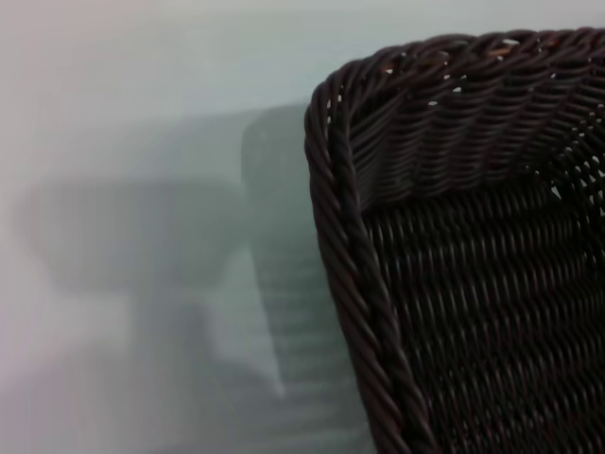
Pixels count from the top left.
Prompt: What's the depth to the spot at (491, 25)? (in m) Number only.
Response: 0.409

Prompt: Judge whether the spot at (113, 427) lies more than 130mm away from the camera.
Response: yes

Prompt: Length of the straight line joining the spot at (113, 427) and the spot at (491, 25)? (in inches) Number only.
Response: 13.9

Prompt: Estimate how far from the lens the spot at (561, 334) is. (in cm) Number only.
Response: 34.1

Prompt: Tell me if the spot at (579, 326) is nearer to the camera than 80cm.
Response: yes

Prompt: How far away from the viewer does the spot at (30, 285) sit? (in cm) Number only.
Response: 29.2

